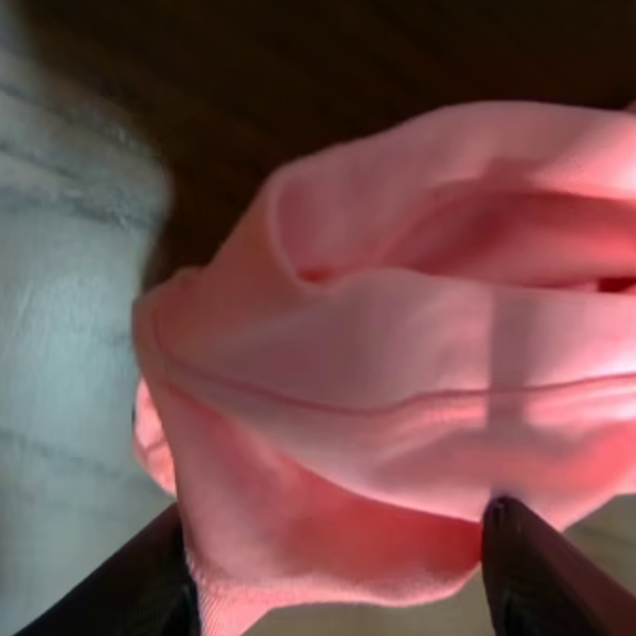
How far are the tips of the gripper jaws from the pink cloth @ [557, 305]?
68 mm.
